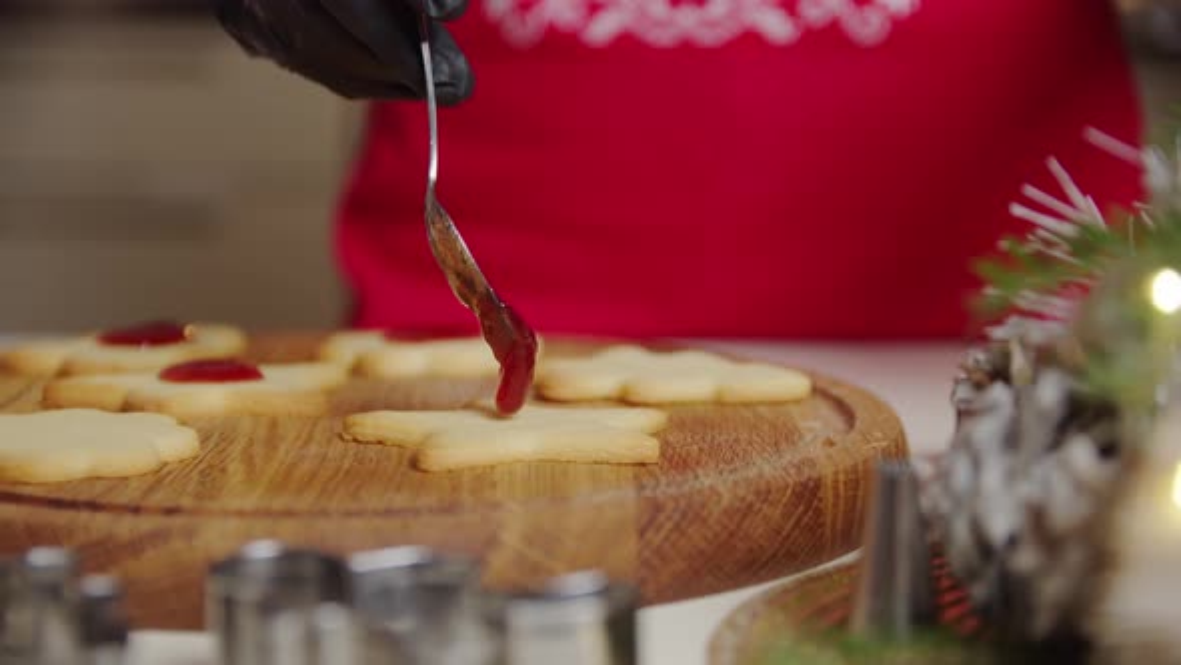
The red jam filling at (511, 357) lies at a distance from the snowflake-shaped cookie at (515, 433) of about 1.9 in.
The z-distance from the camera to the pine cone at (1025, 487) is 16.8 in.
The camera is separated from the red jam filling at (511, 357) by 23.9 in.
Measured from the camera, the snowflake-shaped cookie at (515, 433) is 22.2 in away.
The estimated distance from point (1071, 513) to the pine cone at (1025, 487) is 0.5 in.
The metal spoon at (471, 277) lies at roughly 23.8 in from the camera.
Looking at point (1071, 513) and point (89, 479), the one further back is point (89, 479).
